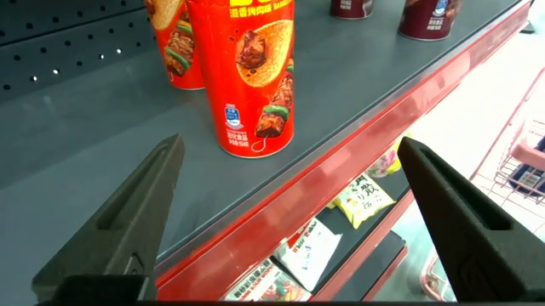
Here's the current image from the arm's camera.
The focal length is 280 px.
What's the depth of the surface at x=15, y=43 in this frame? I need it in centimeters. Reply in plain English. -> Maybe 29.4 centimeters.
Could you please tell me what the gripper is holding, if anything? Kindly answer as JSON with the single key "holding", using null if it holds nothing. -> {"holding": null}
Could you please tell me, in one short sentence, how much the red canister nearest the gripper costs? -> I'm sorry, but I can't tell its price from this photo.
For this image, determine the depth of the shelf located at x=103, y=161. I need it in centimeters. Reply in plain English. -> Looks like 23.4 centimeters.
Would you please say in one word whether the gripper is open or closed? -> Open
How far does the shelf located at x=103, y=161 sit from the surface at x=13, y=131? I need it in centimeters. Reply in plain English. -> Somewhere around 12.1 centimeters.
